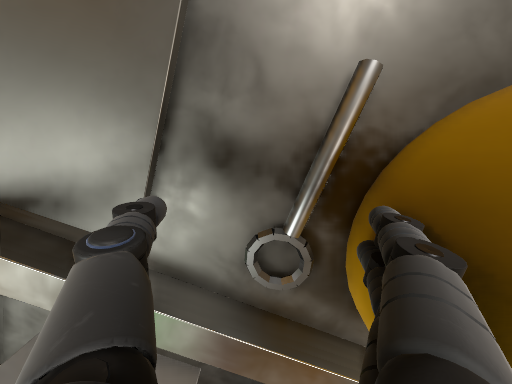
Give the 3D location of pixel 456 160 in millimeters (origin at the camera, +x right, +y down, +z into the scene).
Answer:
(135, -21, 125)

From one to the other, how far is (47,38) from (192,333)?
1.097 ft

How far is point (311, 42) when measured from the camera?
17.4 centimetres

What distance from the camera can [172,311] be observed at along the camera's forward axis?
0.709 ft

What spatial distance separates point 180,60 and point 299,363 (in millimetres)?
358

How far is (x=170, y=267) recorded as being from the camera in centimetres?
25.4

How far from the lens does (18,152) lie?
0.680ft

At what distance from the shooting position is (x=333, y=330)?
26.9 centimetres

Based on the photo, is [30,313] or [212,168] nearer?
[212,168]

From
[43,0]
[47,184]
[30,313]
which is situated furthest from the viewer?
[30,313]

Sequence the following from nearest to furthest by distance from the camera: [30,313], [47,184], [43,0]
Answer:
[43,0]
[47,184]
[30,313]

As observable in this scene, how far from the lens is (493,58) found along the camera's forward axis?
0.170m

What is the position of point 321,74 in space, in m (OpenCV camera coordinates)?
(0.064, -0.115, 0.181)

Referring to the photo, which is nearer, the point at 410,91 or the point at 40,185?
the point at 410,91

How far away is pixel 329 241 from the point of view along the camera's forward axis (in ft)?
0.755

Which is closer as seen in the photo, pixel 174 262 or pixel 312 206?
pixel 312 206

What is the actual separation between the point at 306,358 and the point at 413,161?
24.8 centimetres

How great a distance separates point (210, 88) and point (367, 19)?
0.514 ft

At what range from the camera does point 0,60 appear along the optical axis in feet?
0.598

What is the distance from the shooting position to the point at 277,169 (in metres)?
0.209

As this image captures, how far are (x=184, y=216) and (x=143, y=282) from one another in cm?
16.8

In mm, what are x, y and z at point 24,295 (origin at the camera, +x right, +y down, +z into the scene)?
(-266, 119, 214)

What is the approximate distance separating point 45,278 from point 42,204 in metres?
0.086
